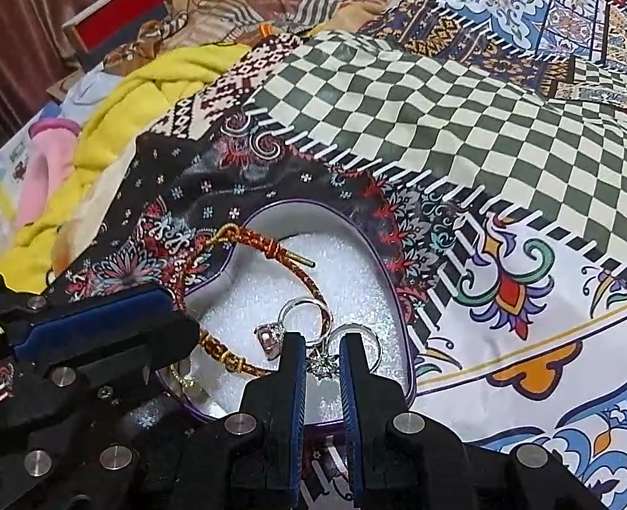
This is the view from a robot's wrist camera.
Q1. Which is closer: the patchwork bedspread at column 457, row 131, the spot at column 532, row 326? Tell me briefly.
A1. The spot at column 532, row 326 is in front.

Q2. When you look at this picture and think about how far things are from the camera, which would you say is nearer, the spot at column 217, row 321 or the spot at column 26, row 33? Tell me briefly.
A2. The spot at column 217, row 321, by the look of it.

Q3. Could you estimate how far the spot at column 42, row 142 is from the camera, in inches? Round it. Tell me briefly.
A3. 19 inches.

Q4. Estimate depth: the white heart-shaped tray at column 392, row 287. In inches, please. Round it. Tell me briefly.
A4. About 6 inches.

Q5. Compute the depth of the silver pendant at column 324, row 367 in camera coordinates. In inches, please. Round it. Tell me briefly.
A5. Depth: 6 inches.

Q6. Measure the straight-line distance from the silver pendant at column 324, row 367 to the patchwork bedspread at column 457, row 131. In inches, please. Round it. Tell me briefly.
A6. About 6 inches.

